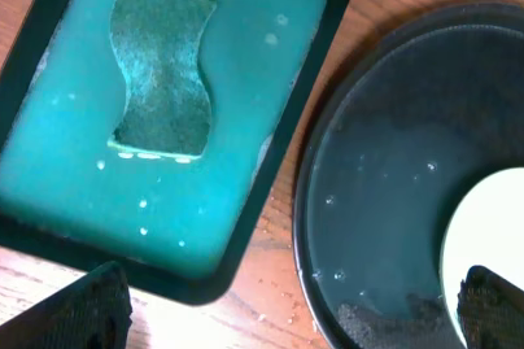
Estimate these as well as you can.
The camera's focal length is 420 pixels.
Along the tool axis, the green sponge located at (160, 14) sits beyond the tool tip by 22.3 cm.
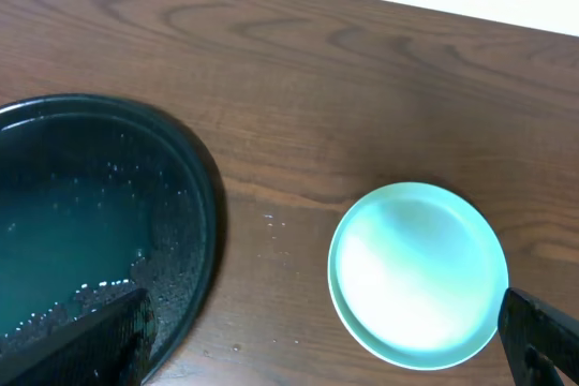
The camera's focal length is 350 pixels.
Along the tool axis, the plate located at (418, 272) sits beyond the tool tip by 22.9 cm.
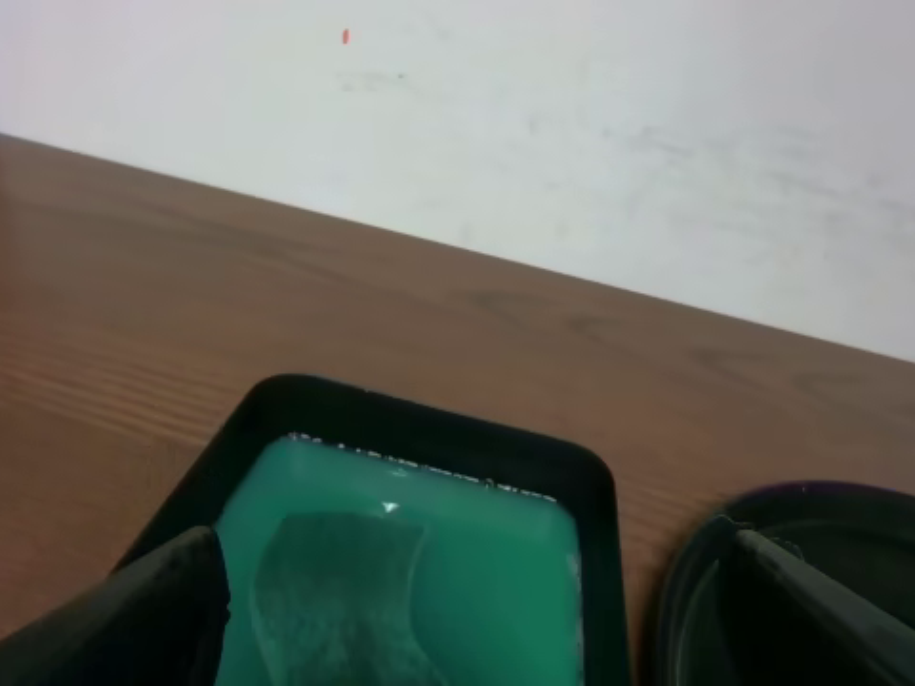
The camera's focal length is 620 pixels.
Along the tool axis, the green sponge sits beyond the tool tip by 11.0 cm.
